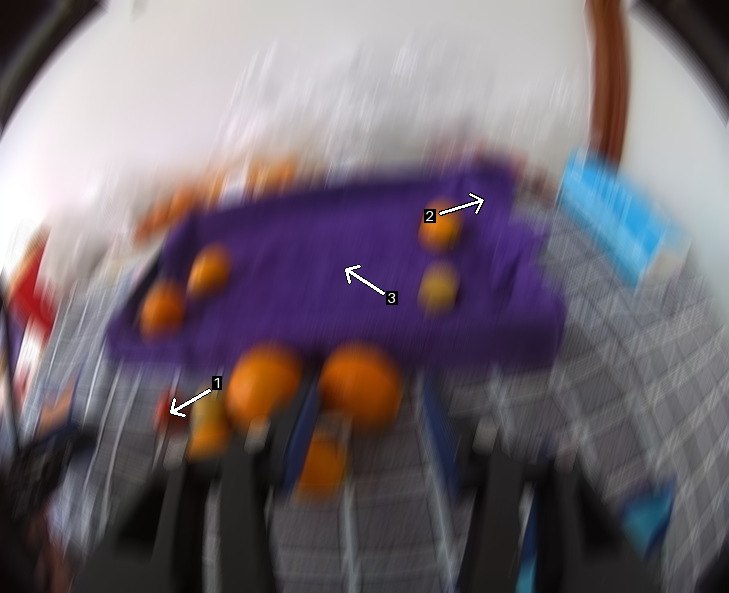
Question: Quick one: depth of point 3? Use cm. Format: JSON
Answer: {"answer_cm": 21}

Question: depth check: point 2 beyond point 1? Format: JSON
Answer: {"answer": true}

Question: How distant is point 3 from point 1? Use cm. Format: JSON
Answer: {"answer_cm": 16}

